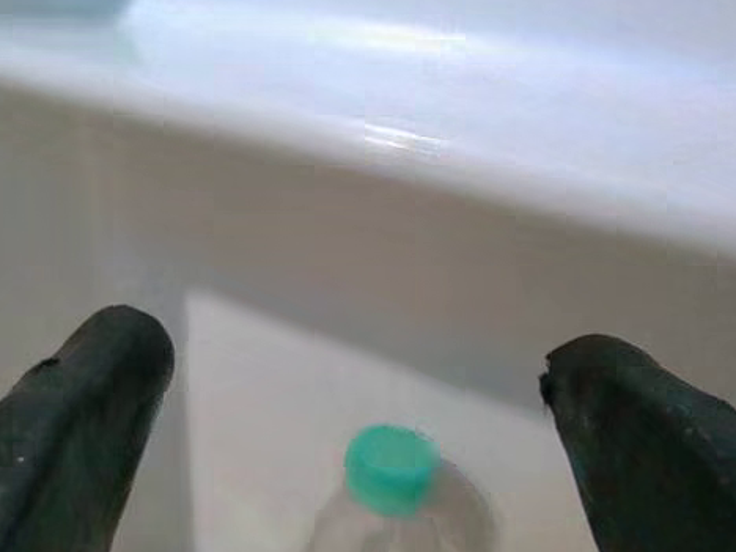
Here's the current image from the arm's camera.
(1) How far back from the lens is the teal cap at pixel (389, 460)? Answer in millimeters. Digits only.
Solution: 188
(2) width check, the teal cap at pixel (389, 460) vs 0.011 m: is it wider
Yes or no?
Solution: yes
